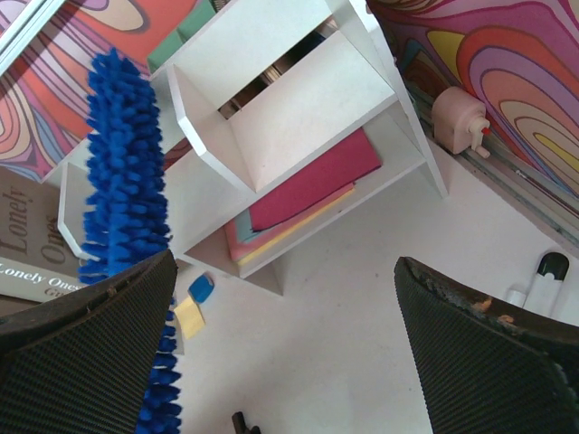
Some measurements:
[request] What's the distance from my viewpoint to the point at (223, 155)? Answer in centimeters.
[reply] 38.1 cm.
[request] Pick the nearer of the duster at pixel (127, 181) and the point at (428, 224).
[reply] The duster at pixel (127, 181).
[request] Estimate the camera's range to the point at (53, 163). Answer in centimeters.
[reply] 76.3 cm.
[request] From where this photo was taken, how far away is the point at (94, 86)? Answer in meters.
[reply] 0.331 m.
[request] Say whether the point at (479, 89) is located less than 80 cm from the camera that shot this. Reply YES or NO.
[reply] YES.
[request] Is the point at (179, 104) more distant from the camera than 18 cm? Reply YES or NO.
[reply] YES.
